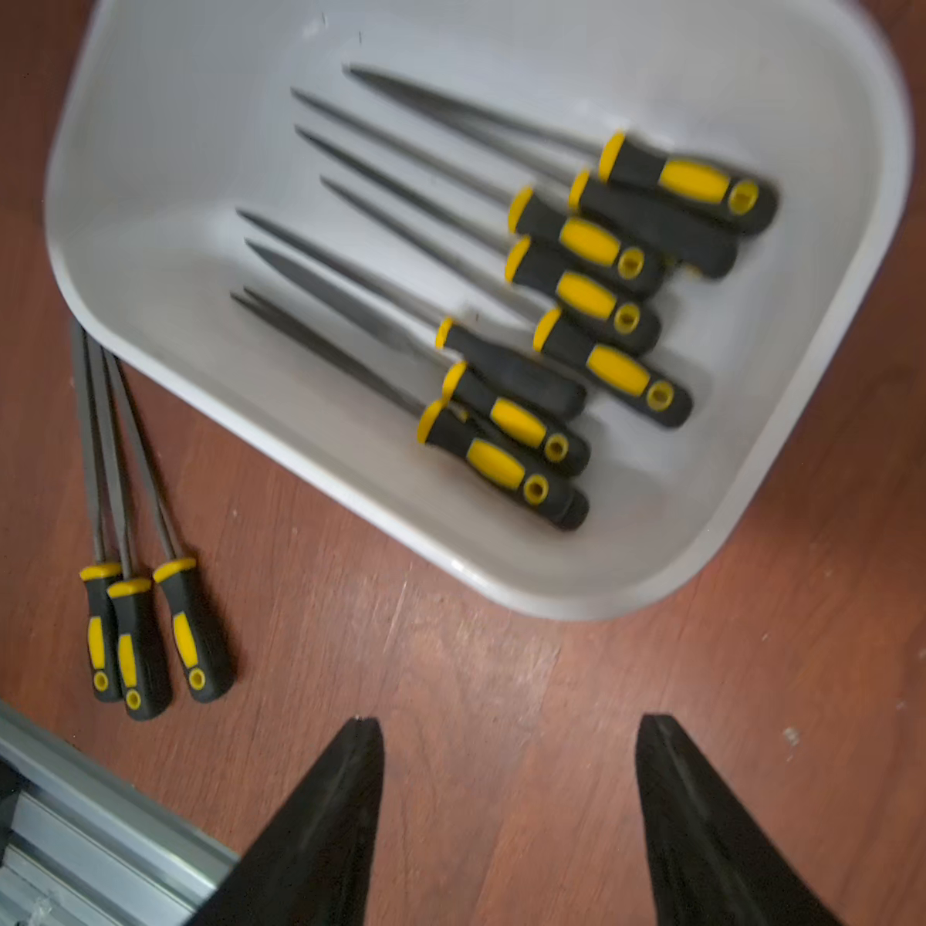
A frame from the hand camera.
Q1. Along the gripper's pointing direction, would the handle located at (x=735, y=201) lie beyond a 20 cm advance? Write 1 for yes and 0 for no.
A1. 0

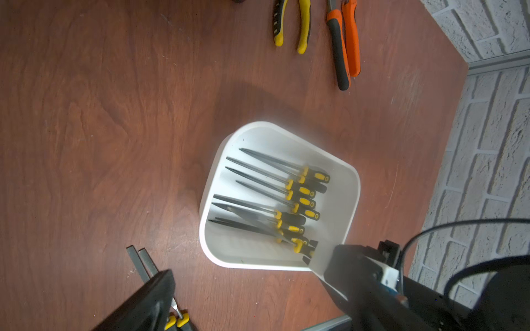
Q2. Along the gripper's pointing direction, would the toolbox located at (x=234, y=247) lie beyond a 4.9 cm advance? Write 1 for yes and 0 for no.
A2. 1

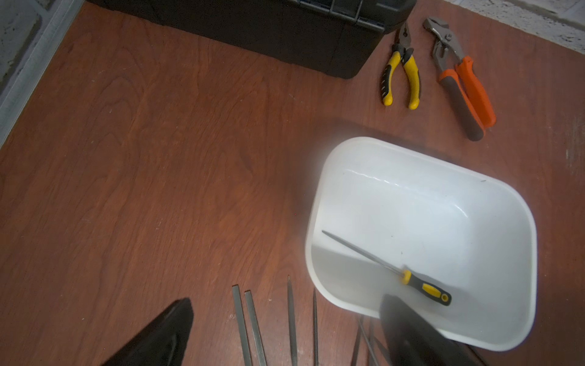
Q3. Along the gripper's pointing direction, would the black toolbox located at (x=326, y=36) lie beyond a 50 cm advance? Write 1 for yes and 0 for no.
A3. 0

